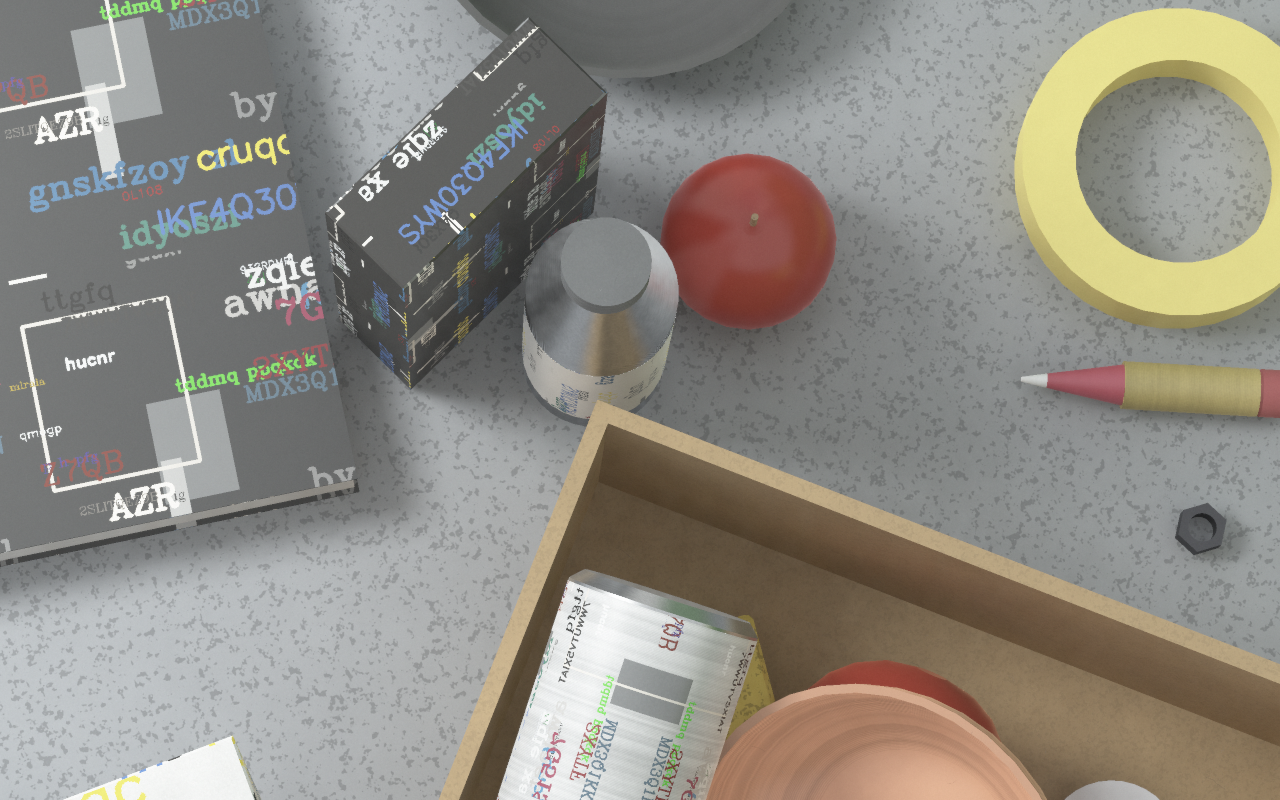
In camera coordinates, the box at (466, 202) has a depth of 4.8 feet.
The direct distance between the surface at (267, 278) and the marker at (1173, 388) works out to 1.1 feet.
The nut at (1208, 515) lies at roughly 5.4 feet from the camera.
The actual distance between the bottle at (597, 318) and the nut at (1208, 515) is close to 0.9 feet.
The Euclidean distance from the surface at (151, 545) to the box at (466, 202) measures 0.7 feet.
